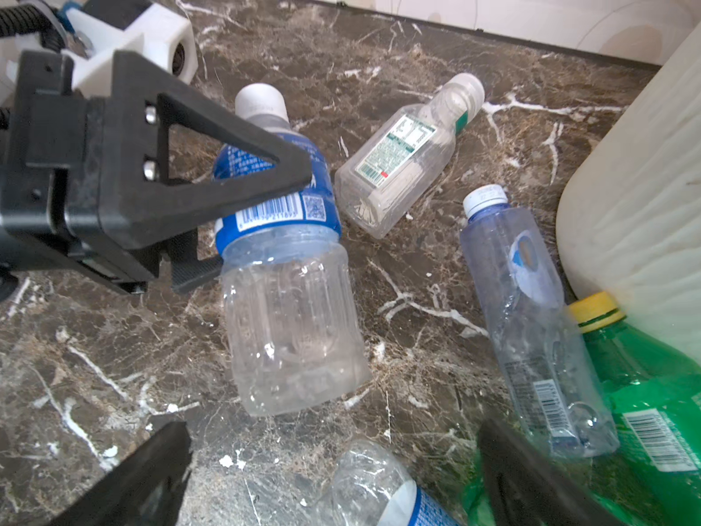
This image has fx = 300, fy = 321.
Should the end effector go left or right so it's aligned with the green yellow-capped bottle @ (689, 445)?
Answer: Aligning the TCP with the green yellow-capped bottle @ (689, 445) requires a shift to the right.
Which direction along the image's vertical axis must the gripper shift to point at the green yellow-capped bottle @ (689, 445)?
Answer: To line up on the green yellow-capped bottle @ (689, 445), the camera view shows the gripper should go down.
After going 7.3 cm forward, am I still short of the green yellow-capped bottle @ (689, 445)? Answer yes or no.
Answer: no
